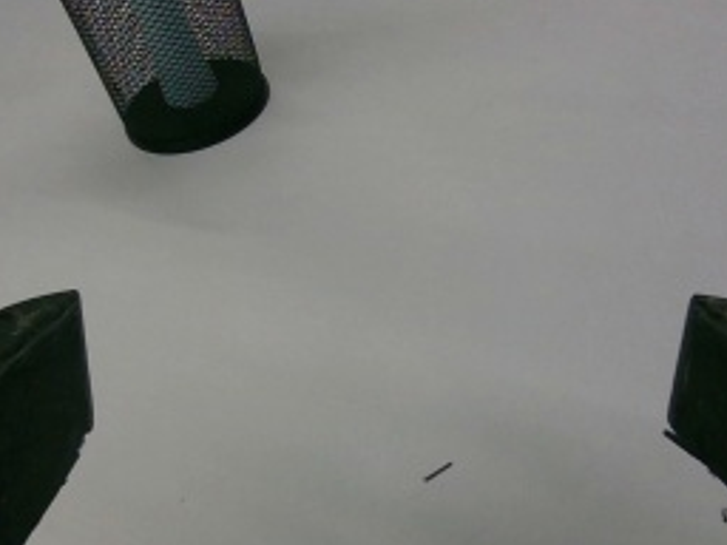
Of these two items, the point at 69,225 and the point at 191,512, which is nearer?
the point at 191,512

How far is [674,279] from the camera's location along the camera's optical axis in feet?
0.715

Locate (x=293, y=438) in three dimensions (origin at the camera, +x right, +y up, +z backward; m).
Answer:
(-0.023, -0.053, -0.198)

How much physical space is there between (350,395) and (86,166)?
20.8 centimetres

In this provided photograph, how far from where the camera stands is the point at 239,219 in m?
0.272

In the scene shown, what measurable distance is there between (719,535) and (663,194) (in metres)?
0.129

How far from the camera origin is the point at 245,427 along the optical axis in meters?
0.202

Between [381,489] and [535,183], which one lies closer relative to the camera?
[381,489]

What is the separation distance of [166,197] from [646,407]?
22.0cm

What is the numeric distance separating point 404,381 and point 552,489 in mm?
55

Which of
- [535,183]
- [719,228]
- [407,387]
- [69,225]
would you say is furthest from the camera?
[69,225]

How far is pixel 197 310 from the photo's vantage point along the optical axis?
0.240m

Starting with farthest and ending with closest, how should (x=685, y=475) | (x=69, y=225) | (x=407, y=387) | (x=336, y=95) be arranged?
(x=336, y=95)
(x=69, y=225)
(x=407, y=387)
(x=685, y=475)

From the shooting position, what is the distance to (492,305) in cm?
22.2

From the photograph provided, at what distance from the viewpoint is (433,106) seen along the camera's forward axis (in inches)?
12.06

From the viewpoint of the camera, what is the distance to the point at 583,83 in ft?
0.983

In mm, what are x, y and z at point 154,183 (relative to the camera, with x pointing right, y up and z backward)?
(-104, 44, -300)

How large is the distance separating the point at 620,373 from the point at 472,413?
47 millimetres

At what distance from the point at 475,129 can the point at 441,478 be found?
0.168 metres

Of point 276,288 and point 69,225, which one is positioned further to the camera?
point 69,225

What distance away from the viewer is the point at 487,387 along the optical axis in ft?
0.657

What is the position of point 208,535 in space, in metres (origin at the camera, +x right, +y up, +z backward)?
(-0.046, -0.078, -0.180)

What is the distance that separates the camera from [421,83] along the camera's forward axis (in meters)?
0.322
